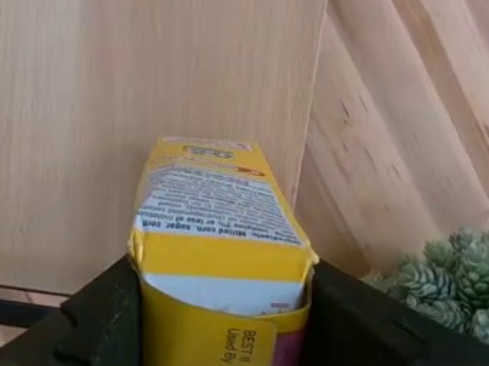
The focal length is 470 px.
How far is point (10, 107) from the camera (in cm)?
21.4
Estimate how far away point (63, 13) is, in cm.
20.6
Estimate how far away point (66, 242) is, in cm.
22.3
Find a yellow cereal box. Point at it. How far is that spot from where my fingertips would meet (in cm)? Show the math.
Where the fingertips would meet: pixel (222, 266), depth ≈ 10.9 cm
Yellow cereal box: pixel (223, 256), depth ≈ 8.5 cm
Ahead = object depth - fingertip depth = 8.5 - 10.9 = -2.4 cm
Right of the fingertips ≈ -0.2 cm
Down from the fingertips ≈ -0.6 cm
Straight-line distance = √(ahead² + right² + down²) = √((-2.4)² + (-0.2)² + (-0.6)²) = 2.5 cm
